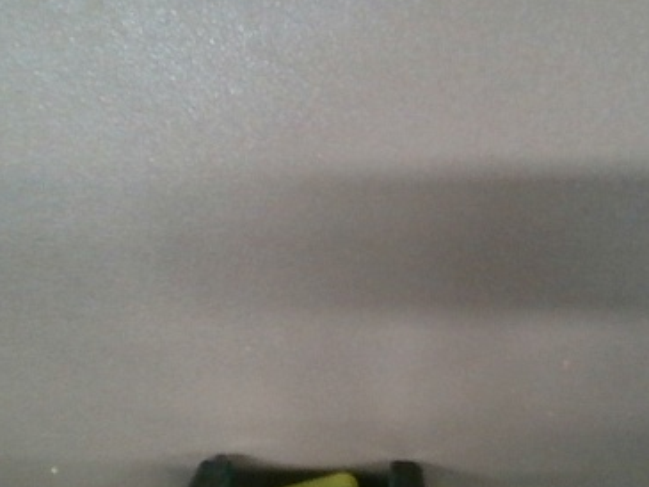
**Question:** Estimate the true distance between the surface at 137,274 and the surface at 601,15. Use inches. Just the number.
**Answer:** 4.4

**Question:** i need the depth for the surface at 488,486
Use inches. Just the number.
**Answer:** 6.0

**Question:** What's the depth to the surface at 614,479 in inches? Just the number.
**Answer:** 5.8

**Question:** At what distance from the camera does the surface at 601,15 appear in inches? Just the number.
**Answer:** 5.3

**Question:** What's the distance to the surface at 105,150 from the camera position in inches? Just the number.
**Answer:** 5.9

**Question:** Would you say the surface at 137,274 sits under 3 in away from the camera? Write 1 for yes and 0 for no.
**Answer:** 0

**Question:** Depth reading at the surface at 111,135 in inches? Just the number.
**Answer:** 5.9

